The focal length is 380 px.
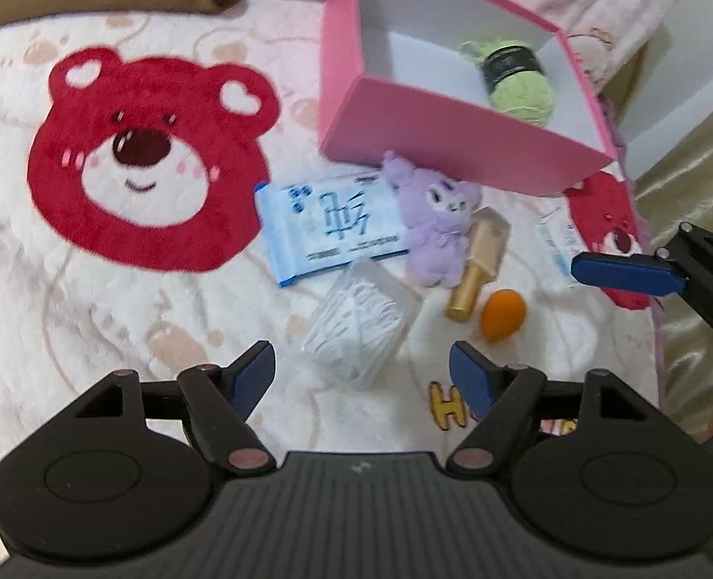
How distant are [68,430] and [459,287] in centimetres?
30.1

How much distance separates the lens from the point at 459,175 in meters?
0.352

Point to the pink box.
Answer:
(457, 148)

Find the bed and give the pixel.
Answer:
[99, 302]

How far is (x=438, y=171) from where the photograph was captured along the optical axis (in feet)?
1.123

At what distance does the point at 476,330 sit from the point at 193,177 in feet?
0.891

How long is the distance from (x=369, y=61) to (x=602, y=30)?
1.123 feet

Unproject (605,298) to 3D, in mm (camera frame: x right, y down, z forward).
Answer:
(304, 16, 398)

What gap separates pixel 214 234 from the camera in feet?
0.897

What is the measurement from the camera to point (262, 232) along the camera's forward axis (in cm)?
28.7

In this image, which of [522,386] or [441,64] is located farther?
[441,64]

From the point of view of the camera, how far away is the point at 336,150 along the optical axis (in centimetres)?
30.2

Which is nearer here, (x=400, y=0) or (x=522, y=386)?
(x=522, y=386)

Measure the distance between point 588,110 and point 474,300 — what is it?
25.7cm

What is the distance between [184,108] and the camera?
0.929 ft

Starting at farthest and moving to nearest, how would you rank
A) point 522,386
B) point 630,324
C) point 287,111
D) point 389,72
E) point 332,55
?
point 630,324 > point 389,72 > point 287,111 > point 332,55 > point 522,386

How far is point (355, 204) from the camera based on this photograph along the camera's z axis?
307 mm

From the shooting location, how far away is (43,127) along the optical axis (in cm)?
23.0

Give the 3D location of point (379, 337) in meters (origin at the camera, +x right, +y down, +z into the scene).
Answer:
(0.016, 0.035, 0.275)
